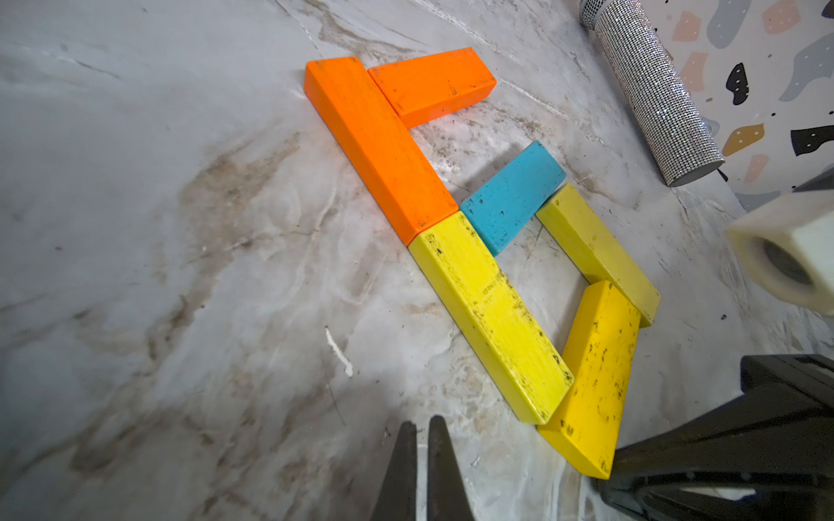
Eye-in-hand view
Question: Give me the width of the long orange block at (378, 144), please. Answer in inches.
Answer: In reality, the long orange block at (378, 144) is 1.2 in wide.

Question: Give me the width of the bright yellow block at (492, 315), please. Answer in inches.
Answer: In reality, the bright yellow block at (492, 315) is 1.2 in wide.

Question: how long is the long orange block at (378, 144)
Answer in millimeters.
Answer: At full length, the long orange block at (378, 144) measures close to 89 mm.

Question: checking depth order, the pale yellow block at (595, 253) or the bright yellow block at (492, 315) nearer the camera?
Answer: Between the pale yellow block at (595, 253) and the bright yellow block at (492, 315), the one more in the foreground is the bright yellow block.

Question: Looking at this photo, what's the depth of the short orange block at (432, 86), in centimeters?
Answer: In camera coordinates, the short orange block at (432, 86) has a depth of 16.2 cm.

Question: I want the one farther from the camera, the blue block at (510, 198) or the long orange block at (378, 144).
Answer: Of the blue block at (510, 198) and the long orange block at (378, 144), the one with the larger depth is the blue block.

